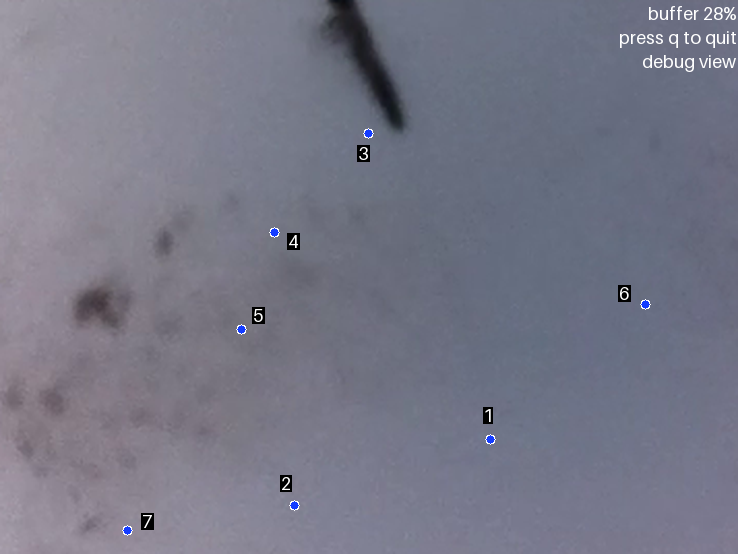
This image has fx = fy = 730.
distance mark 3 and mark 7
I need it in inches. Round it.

~1 inch.

